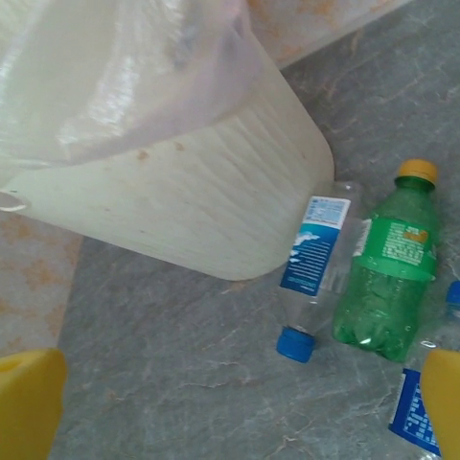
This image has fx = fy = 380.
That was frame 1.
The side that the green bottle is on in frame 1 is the right.
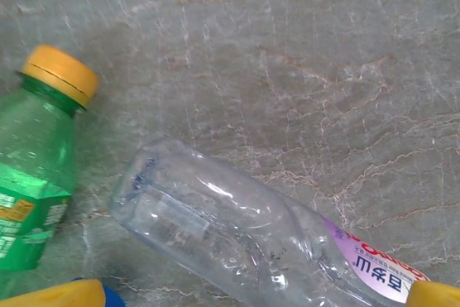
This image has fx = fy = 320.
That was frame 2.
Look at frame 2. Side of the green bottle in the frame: left.
